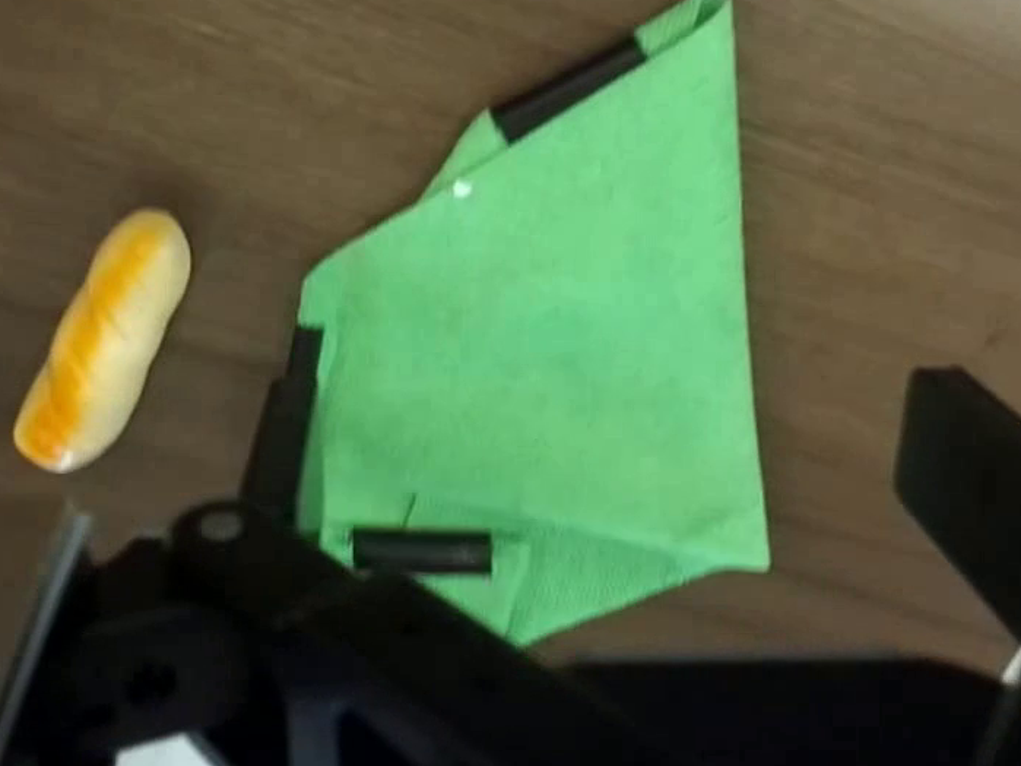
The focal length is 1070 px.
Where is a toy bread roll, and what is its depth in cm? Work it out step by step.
Pixel: (102, 342)
Endpoints: (60, 319), (154, 363)
Size in pixels = sqrt((154 - 60)**2 + (363 - 319)**2) = 104 px
Physical size ~ 3.4 cm
Depth = focal length * physical size / size in pixels = 1070 * 3.4 / 104 = 35.0 cm
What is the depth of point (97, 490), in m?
0.397
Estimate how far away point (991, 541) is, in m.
0.137
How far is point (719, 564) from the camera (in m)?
0.380
